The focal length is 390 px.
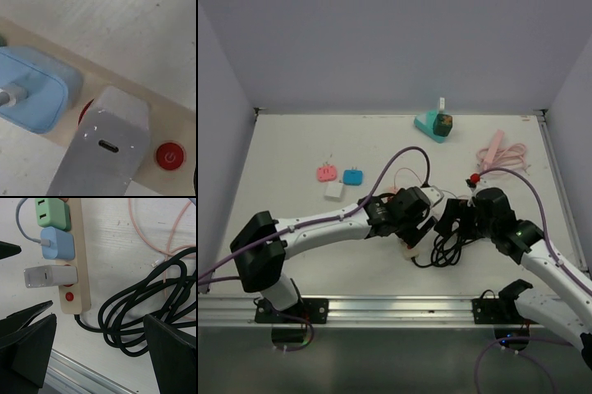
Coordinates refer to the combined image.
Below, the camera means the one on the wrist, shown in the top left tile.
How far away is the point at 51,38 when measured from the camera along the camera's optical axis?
0.769 ft

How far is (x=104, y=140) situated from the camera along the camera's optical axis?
0.153 meters

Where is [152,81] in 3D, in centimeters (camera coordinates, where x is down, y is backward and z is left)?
(-1.0, -23.2, -3.3)

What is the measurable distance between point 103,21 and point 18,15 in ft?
0.169

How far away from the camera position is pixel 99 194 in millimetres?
156

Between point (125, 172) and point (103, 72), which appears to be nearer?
point (125, 172)

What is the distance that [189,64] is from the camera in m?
0.227

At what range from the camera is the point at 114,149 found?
0.153 m

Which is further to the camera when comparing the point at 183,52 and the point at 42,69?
the point at 183,52

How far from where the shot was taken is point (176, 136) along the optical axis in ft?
0.679

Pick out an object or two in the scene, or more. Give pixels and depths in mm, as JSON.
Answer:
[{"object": "pale blue square charger", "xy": [26, 87], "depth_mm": 166}, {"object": "round red switch", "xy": [168, 155], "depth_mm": 208}, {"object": "white rectangular charger plug", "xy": [95, 173], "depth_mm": 154}]

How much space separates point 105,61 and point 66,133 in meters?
0.049

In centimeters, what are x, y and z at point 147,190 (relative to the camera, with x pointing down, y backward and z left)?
(5.9, -24.6, -3.2)

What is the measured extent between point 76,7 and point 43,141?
8.6 cm

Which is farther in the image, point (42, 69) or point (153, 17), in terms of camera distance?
point (153, 17)

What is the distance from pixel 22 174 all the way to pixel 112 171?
11.7cm

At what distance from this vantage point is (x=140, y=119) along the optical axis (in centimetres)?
16.5

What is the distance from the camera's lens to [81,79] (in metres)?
0.204
